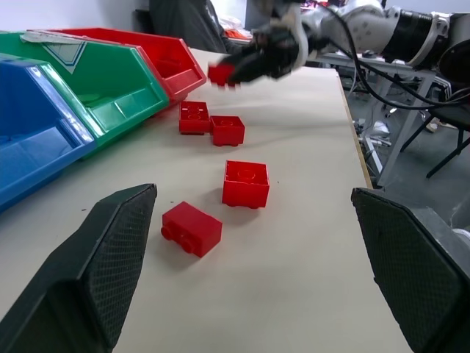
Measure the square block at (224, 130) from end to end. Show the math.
Actual span ≈ 3.4 cm
Opposite edges: (211, 130), (244, 130)
Span in the image = 244 - 211 = 33 px
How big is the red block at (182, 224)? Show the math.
Actual span ≈ 3.7 cm
Opposite edges: (163, 214), (216, 243)
Span in the image = √((216 - 163)² + (243 - 214)²) = 60 px
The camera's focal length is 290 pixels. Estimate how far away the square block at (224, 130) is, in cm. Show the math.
Distance from the camera = focal length × actual span / span in the image = 290 × 3.4 / 33 = 29.9 cm
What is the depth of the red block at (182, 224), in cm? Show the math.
Distance from the camera = focal length × actual span / span in the image = 290 × 3.7 / 60 = 17.9 cm
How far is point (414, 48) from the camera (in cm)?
35.2
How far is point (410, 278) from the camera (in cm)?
6.9
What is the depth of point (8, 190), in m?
0.158
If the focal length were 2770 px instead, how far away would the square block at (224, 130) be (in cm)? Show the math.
Distance from the camera = focal length × actual span / span in the image = 2770 × 3.4 / 33 = 285.4 cm
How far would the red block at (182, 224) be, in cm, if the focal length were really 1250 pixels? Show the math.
Distance from the camera = focal length × actual span / span in the image = 1250 × 3.7 / 60 = 77.1 cm
